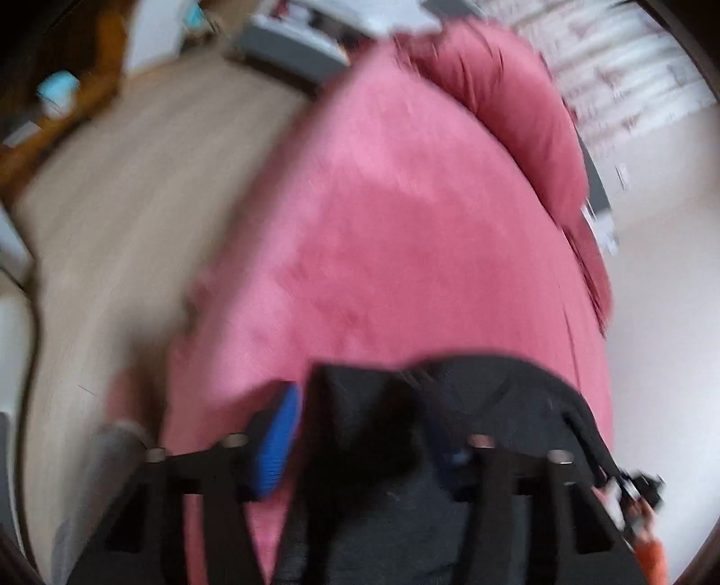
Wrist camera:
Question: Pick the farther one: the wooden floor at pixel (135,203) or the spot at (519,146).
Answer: The more distant is the spot at (519,146).

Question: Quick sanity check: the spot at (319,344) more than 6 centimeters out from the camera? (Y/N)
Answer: Y

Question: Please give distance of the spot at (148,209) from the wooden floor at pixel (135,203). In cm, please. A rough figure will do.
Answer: Around 5 centimeters.

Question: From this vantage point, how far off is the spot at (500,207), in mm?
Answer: Its depth is about 347 millimeters.

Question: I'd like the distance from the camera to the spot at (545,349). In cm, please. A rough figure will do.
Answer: The camera is 29 centimeters from the spot at (545,349).

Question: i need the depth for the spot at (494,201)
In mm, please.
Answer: I'd say 338 millimeters.

